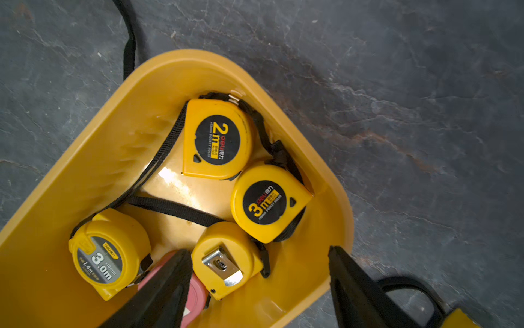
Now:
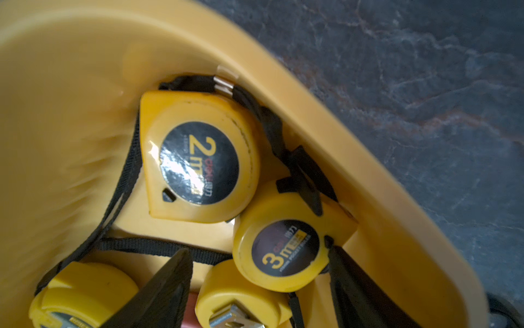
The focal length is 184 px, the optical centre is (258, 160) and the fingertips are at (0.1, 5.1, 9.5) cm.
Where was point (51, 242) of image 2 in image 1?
[99, 190]
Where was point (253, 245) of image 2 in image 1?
[244, 195]
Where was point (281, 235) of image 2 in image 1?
[263, 191]
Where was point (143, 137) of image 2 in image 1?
[187, 122]
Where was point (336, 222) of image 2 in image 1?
[298, 189]
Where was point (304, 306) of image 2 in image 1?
[271, 259]
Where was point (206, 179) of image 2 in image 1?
[220, 148]
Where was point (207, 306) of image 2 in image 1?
[201, 248]
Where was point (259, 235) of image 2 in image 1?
[249, 189]
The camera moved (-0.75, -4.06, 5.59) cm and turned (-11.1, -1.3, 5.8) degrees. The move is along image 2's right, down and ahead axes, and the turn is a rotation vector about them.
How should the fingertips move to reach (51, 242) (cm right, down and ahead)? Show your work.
Same point in image 1: (99, 190)
Lens distortion: small
Corrected for the turn = (99, 190) rotated by (11.1, 1.3, -5.8) degrees = (111, 169)
Parallax in y = 169 - 242 = -73 px
Pixels from centre = 169 - 160 = 9 px
Depth = (focal length * move down - pixels from centre * move ahead) / parallax = (184 * (-4.06) - 9 * 5.59) / (-73) = (-747.04 - 50.31) / (-73) = -797.35 / (-73) = 10.9 cm
Right of the camera: about -12.3 cm
Down from the camera: about 4.6 cm
From the fingertips = (right, down, depth) - fingertips = (-12.3, 4.6, 10.9) - (0.1, 5.1, 9.5) = (-12.4, -0.5, 1.4) cm
Would the fingertips close on that exact spot? no
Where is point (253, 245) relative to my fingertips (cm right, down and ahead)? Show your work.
Same point in image 1: (244, 195)
Lens distortion: small
Corrected for the turn = (244, 195) rotated by (11.1, 1.3, -5.8) degrees = (250, 160)
Parallax in y = 160 - 245 = -85 px
Pixels from centre = 160 - 160 = 0 px
Depth = (focal length * move down - pixels from centre * move ahead) / parallax = (184 * (-4.06) - 0 * 5.59) / (-85) = (-747.04 - 0) / (-85) = -747.04 / (-85) = 8.8 cm
Right of the camera: about -0.2 cm
Down from the camera: about 3.8 cm
From the fingertips = (right, down, depth) - fingertips = (-0.2, 3.8, 8.8) - (0.1, 5.1, 9.5) = (-0.3, -1.3, -0.7) cm
Would the fingertips close on that exact spot? maybe
